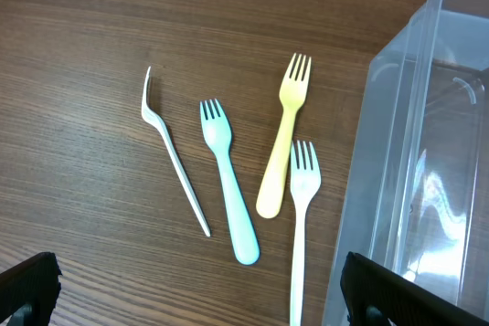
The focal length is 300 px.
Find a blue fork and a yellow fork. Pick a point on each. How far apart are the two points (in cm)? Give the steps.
Blue fork: at (214, 120), depth ≈ 27.6 cm
Yellow fork: at (295, 82), depth ≈ 28.7 cm
Offset across the image ≈ 8.8 cm
Depth offset = 28.7 − 27.6 = 1.1 cm
Distance = √(offset across the image² + depth offset²) = √(8.8² + 1.1²) = 8.9 cm
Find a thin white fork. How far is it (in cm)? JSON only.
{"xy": [305, 172], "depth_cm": 26.6}
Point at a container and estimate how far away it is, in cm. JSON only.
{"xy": [417, 217], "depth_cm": 26.9}
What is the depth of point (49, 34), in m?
0.306
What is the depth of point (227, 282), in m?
0.263
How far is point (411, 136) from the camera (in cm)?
18.7
